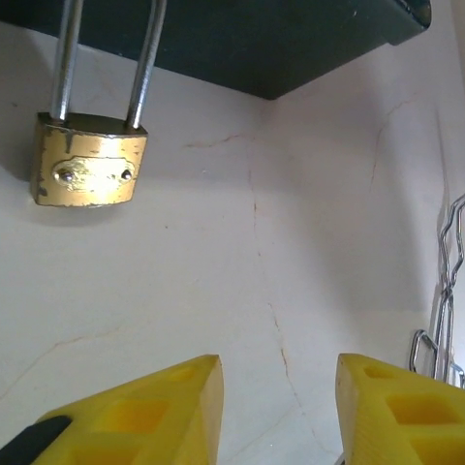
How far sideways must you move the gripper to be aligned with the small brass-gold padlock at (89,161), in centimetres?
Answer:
The left/right displacement of the small brass-gold padlock at (89,161) relative to the tool tip is 5.5 cm left.
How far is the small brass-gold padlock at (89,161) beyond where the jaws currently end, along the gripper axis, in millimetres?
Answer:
Along where the gripper points, the separation between its tips and the small brass-gold padlock at (89,161) is 38 mm.
